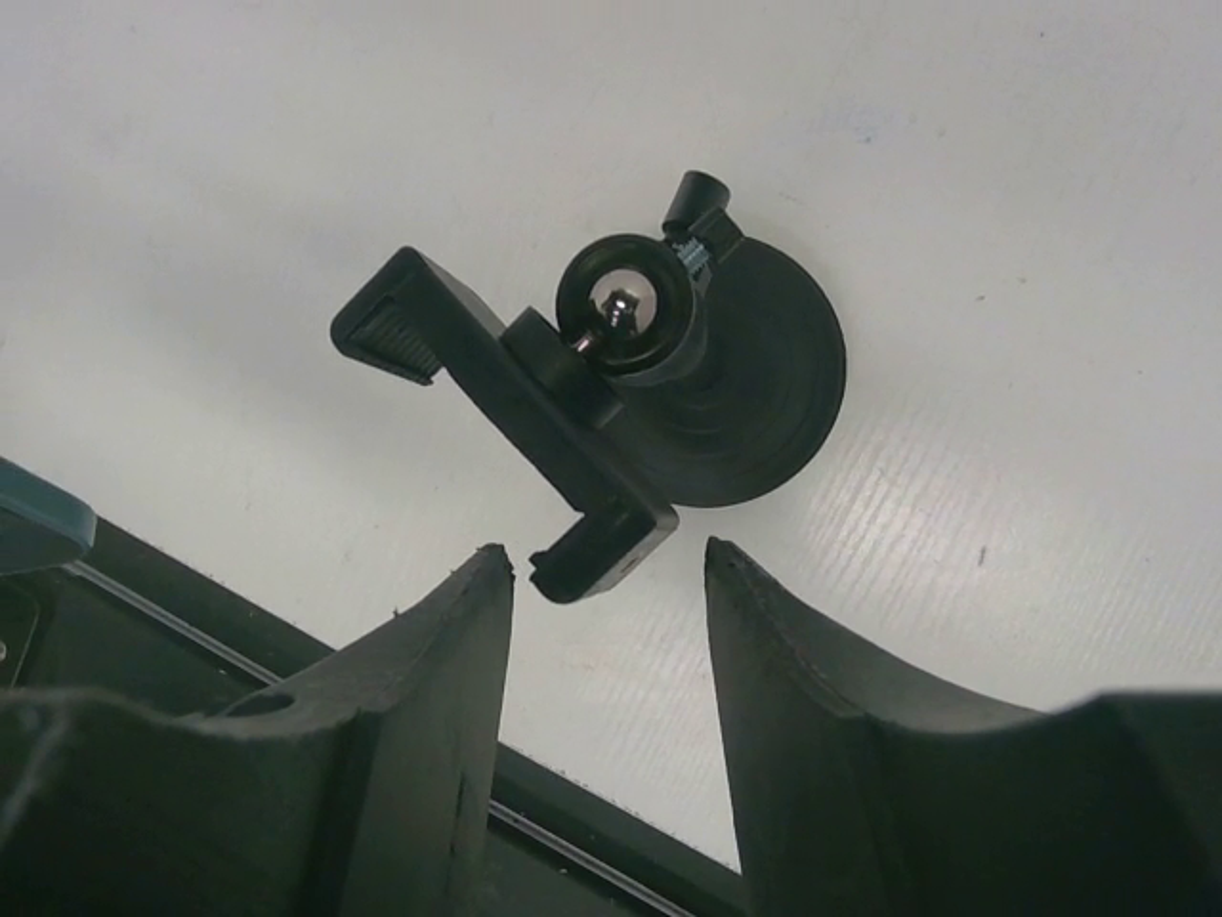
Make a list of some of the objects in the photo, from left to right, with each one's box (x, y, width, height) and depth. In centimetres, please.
teal plastic object: [0, 458, 95, 117]; 12.0 cm
black phone holder: [330, 172, 516, 430]; 13.5 cm

